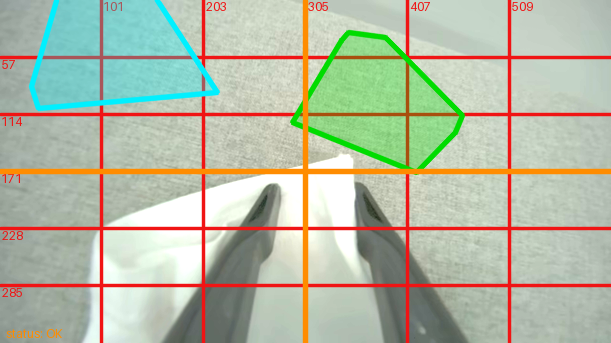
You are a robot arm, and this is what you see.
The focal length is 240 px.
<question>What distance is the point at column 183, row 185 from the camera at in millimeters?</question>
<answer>~93 mm.</answer>
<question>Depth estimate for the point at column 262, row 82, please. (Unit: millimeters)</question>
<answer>~106 mm.</answer>
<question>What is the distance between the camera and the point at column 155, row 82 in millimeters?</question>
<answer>~97 mm.</answer>
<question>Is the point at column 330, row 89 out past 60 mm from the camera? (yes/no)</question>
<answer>Yes.</answer>
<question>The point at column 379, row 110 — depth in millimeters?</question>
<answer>~114 mm.</answer>
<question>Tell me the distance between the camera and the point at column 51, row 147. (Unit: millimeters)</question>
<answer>~86 mm.</answer>
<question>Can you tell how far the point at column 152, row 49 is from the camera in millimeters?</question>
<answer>~99 mm.</answer>
